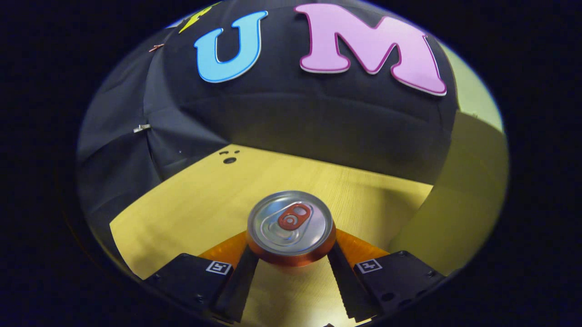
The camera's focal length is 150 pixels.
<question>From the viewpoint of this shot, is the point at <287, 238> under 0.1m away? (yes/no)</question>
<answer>yes</answer>
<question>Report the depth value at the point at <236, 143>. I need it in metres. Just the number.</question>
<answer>0.668</answer>
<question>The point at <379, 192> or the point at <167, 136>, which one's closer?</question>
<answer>point at <379, 192></answer>
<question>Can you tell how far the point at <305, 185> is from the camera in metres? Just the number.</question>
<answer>0.408</answer>
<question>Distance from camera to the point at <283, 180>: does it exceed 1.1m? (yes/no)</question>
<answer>no</answer>
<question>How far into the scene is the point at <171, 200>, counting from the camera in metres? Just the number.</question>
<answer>0.338</answer>
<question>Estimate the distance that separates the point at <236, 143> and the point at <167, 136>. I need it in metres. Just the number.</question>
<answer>0.429</answer>
